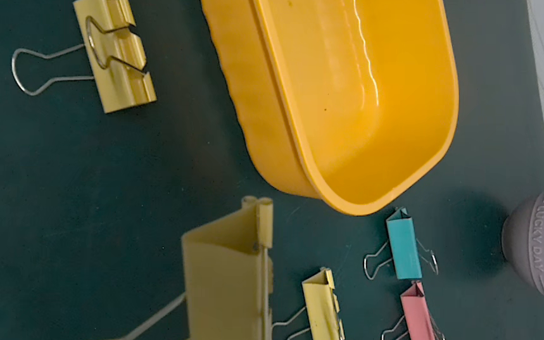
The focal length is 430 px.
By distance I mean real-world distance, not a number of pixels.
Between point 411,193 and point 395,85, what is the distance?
0.107 metres

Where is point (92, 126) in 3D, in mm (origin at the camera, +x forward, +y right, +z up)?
(211, -91, 20)

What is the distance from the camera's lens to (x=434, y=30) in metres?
0.312

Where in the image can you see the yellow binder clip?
[225,315]

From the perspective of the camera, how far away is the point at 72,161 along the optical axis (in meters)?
0.204

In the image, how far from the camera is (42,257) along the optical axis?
19.3cm

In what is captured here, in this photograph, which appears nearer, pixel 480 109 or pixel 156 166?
pixel 156 166

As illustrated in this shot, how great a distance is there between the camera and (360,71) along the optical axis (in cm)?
35.3

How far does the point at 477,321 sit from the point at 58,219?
453 millimetres

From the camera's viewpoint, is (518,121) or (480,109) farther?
(518,121)

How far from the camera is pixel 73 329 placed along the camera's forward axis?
20.0 cm

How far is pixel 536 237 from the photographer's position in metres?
0.461

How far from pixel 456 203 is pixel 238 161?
286 millimetres

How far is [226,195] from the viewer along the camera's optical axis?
0.264 metres

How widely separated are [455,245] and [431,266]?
0.051m

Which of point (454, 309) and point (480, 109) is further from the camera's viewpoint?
point (480, 109)

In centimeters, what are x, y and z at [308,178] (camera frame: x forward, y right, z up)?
(22.0, 1.9, -0.4)

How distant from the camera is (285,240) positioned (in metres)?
0.296
